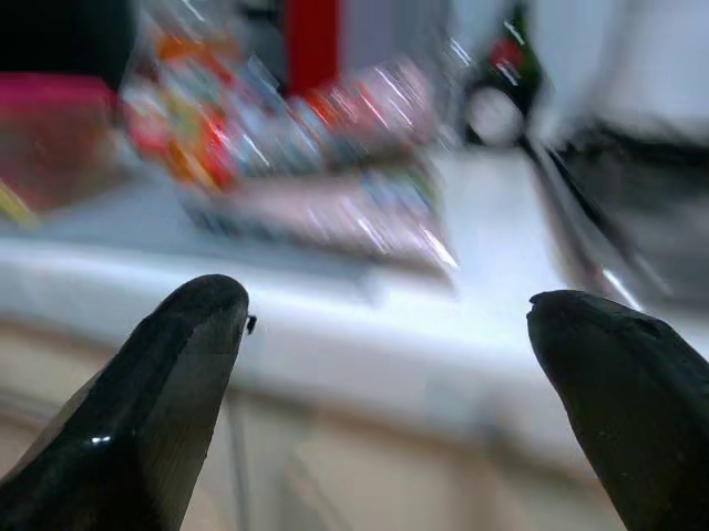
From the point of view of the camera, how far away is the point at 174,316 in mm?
75

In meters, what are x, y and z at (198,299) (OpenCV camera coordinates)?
(-0.029, 0.007, 0.083)

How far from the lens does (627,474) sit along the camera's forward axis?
2.85 inches

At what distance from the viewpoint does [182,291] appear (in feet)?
0.28

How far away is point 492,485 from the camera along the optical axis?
0.16 m

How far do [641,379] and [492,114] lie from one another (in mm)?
476

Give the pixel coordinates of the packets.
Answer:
(322, 122)

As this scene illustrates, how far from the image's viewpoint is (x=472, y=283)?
18.9 centimetres

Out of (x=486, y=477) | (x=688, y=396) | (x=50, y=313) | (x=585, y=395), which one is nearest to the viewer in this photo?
(x=688, y=396)

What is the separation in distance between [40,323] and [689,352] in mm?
263

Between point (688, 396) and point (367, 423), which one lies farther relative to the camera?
point (367, 423)

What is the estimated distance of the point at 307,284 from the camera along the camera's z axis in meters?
0.19

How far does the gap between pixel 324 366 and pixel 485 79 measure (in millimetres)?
421

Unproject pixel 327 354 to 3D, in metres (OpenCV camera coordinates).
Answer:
(-0.011, 0.037, 0.177)

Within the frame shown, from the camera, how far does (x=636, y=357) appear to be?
0.07 meters

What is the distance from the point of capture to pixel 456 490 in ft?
0.54

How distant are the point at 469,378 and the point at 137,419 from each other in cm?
12.0

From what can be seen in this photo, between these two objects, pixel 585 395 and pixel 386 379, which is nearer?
pixel 585 395
